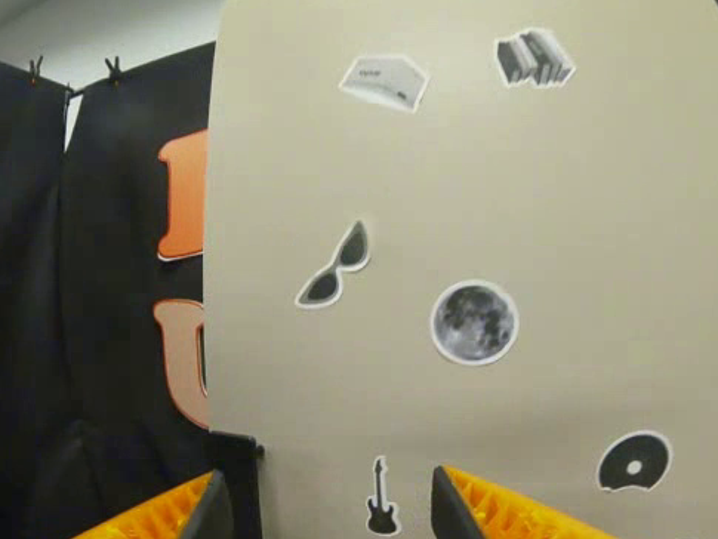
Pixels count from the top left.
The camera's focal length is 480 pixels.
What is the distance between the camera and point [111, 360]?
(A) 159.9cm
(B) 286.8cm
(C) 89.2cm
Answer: (C) 89.2cm
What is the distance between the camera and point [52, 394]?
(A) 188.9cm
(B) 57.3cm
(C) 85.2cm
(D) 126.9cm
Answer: (C) 85.2cm
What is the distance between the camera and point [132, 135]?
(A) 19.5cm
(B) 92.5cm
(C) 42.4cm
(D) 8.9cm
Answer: (B) 92.5cm
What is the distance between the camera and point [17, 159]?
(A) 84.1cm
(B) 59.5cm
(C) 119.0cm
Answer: (A) 84.1cm
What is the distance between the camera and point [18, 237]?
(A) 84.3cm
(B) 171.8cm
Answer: (A) 84.3cm
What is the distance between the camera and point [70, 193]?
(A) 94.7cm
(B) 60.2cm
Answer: (A) 94.7cm
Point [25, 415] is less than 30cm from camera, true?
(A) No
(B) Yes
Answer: (A) No
